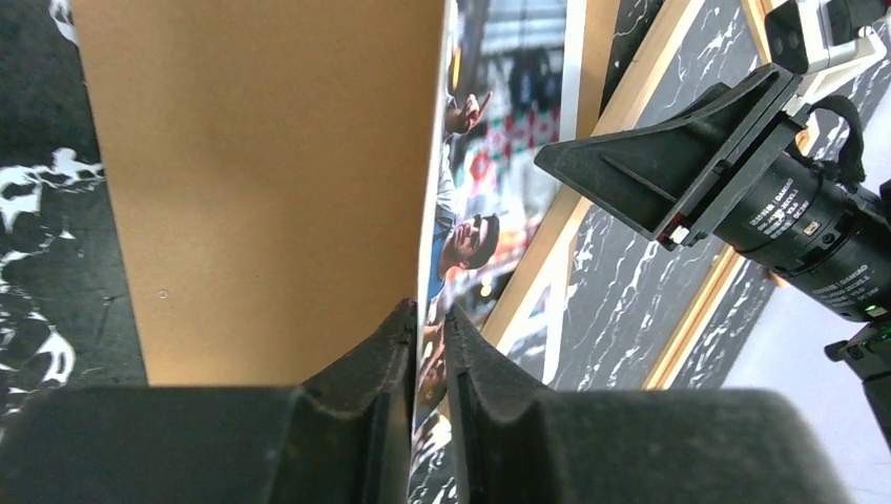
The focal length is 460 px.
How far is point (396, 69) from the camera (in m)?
0.238
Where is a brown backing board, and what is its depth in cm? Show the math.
Pixel: (264, 109)
Opposite edges: (110, 192), (423, 192)
Size in pixels = 423 - 110 = 313 px
Actual size ~ 15.4 cm
Depth = focal length * actual size / size in pixels = 460 * 15.4 / 313 = 22.6 cm
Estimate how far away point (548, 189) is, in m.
0.333
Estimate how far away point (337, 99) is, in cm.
22.7
